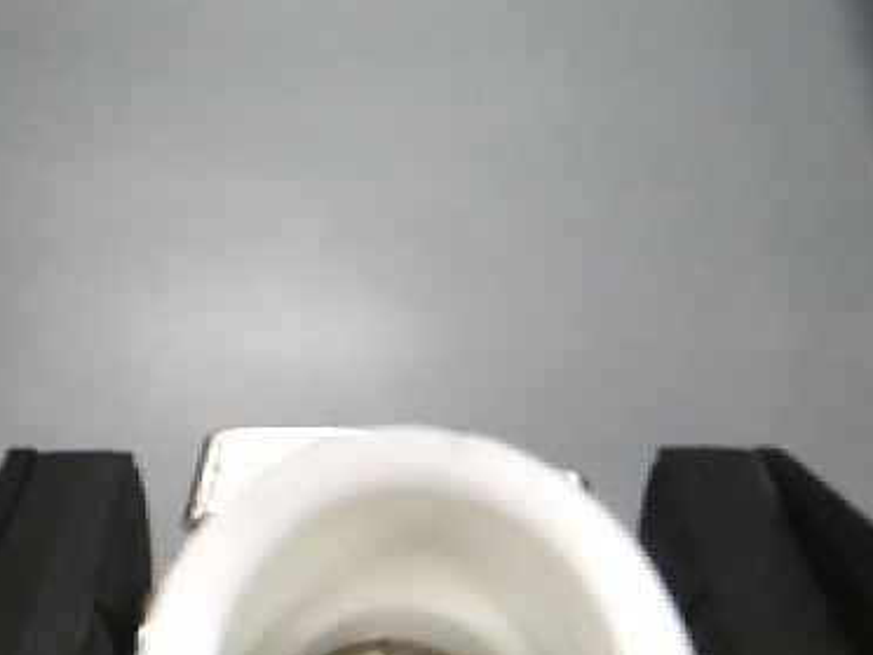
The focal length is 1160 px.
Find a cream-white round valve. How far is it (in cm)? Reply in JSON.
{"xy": [411, 630], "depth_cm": 11.4}
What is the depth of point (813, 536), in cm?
10.0
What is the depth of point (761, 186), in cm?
147.4
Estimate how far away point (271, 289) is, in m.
1.351
